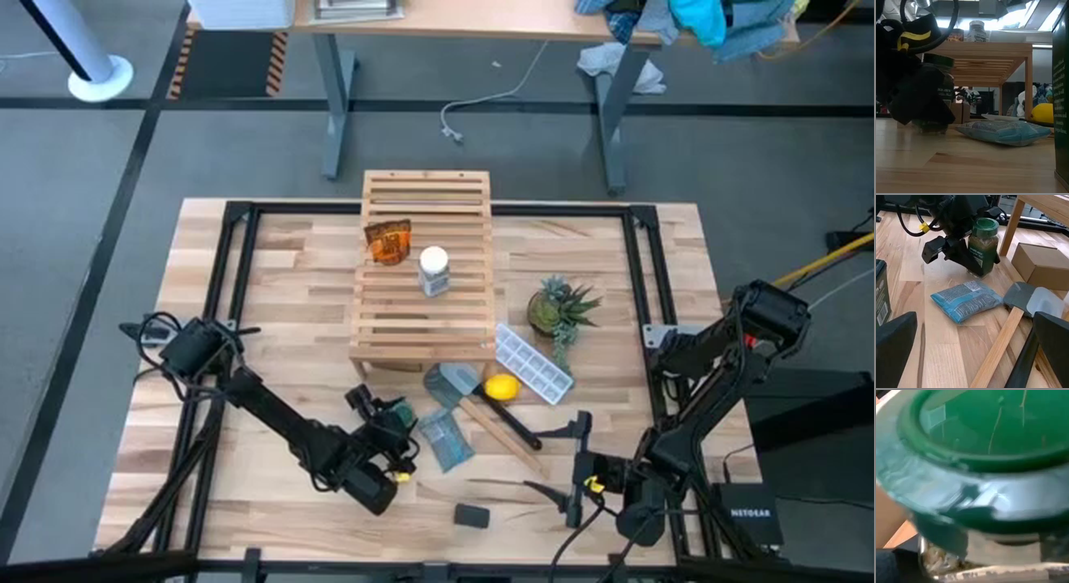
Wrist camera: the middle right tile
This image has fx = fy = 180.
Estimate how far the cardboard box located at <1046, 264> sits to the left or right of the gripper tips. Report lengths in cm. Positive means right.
15.4

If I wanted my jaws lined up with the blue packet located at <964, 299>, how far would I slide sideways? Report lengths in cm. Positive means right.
-0.5

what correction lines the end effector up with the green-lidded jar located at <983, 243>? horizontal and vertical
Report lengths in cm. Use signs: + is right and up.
[2.7, 2.9]

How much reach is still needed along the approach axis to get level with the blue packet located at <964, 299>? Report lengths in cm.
14.4

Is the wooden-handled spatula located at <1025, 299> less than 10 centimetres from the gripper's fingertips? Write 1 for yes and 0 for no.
0

